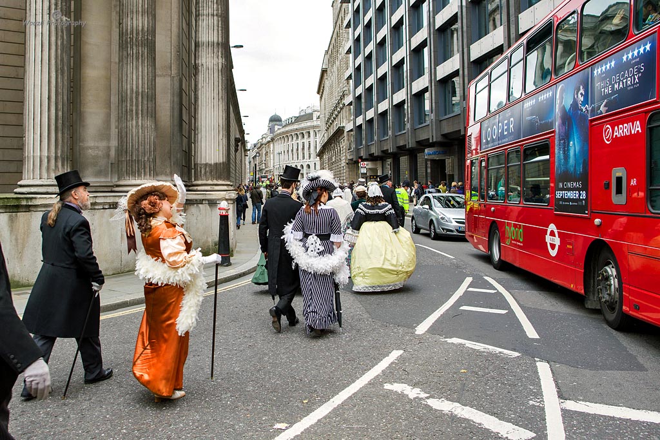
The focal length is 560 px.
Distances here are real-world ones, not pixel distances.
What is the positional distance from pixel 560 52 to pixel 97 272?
709 cm

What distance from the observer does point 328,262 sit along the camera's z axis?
6383mm

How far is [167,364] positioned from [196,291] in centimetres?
60

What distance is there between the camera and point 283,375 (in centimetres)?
504

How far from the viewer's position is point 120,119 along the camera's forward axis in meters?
12.4

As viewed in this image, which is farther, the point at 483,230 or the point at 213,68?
the point at 213,68

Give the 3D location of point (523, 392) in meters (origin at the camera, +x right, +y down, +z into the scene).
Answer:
(1.57, 1.39, 4.53)

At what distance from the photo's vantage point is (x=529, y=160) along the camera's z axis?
31.3ft

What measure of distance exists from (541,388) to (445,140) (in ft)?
105

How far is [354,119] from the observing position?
6344 centimetres

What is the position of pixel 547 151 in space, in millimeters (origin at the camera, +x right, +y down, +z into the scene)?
(3350, -1062, 8602)

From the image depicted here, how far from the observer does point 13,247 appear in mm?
9852

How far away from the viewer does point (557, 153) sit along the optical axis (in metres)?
8.12

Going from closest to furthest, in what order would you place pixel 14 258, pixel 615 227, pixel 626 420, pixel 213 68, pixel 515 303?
pixel 626 420, pixel 615 227, pixel 515 303, pixel 14 258, pixel 213 68

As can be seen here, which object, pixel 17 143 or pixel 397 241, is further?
pixel 17 143

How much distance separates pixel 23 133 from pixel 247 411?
9460 mm

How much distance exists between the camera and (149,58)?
41.0 ft

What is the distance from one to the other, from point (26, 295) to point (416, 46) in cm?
3577

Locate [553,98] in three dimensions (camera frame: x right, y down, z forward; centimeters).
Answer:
(335, -182, 834)

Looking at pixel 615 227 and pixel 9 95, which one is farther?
pixel 9 95

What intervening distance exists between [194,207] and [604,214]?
402 inches

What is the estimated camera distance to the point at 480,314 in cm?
748

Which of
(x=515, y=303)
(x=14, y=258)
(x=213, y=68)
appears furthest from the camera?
(x=213, y=68)
